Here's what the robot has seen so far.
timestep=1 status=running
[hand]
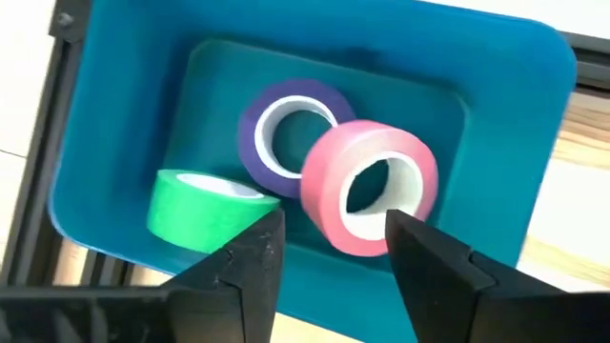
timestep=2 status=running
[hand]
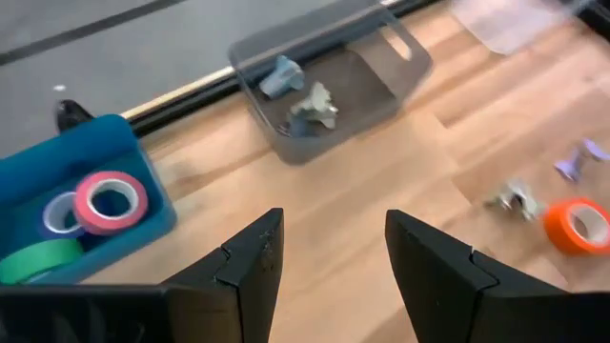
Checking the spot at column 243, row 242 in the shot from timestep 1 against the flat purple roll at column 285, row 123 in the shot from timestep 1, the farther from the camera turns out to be the flat purple roll at column 285, row 123 in the shot from timestep 1.
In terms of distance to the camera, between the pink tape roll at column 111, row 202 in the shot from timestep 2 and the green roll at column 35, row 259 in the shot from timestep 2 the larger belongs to the pink tape roll.
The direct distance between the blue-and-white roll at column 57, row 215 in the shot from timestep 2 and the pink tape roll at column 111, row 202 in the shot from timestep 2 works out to 4.8 centimeters.
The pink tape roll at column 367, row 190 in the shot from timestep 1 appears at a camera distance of 17.6 centimeters.
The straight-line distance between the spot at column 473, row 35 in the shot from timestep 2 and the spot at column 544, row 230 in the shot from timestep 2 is 30.3 centimeters.
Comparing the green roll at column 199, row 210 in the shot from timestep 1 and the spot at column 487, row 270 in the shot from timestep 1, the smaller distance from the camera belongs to the spot at column 487, row 270 in the shot from timestep 1.
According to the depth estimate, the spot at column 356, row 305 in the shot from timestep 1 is 13.9 centimeters from the camera.
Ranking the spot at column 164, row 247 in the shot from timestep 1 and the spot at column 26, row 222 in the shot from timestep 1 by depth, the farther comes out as the spot at column 26, row 222 in the shot from timestep 1.
